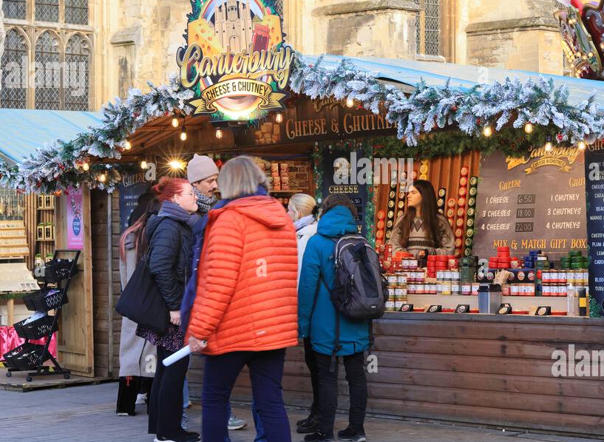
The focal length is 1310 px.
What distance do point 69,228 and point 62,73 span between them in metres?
9.24

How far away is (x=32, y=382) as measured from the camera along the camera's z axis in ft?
41.0

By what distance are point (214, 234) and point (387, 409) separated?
11.9ft

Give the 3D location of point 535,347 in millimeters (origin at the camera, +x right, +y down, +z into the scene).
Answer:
(1616, 878, 9029)

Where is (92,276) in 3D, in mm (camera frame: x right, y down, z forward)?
(-2010, 535, 12728)

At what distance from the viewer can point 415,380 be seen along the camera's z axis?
32.0ft

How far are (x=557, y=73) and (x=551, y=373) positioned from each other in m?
17.6

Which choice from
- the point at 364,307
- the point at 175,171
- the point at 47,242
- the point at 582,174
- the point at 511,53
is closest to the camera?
the point at 364,307

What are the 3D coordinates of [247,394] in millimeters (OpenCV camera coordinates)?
(-453, 1441, 10979)

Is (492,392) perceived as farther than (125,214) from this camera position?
No

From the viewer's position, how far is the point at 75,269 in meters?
12.7

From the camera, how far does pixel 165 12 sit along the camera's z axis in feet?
70.6

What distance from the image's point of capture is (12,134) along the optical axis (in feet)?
43.9

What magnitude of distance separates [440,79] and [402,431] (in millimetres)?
2734

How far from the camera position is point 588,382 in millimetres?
8741

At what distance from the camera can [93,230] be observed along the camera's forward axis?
12801 mm

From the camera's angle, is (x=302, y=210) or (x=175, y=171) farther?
(x=175, y=171)

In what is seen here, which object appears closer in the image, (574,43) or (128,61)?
(574,43)

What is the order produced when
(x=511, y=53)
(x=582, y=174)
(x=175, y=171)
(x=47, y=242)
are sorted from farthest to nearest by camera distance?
(x=511, y=53) → (x=47, y=242) → (x=175, y=171) → (x=582, y=174)

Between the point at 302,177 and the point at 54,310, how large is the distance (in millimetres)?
2969

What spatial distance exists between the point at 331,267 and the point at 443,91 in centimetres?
162

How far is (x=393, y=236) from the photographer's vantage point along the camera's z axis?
11257 millimetres

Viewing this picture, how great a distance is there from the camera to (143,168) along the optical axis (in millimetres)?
12604
